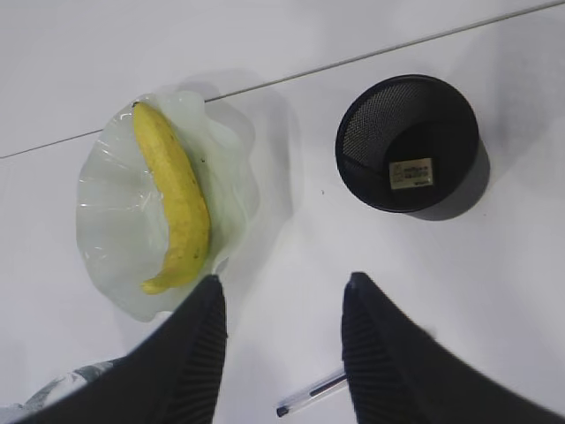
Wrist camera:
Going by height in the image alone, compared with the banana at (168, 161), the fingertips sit lower.
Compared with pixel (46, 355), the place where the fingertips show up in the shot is higher.
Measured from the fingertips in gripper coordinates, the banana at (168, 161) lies 10.6 centimetres left, 7.5 centimetres down and 31.0 centimetres forward.
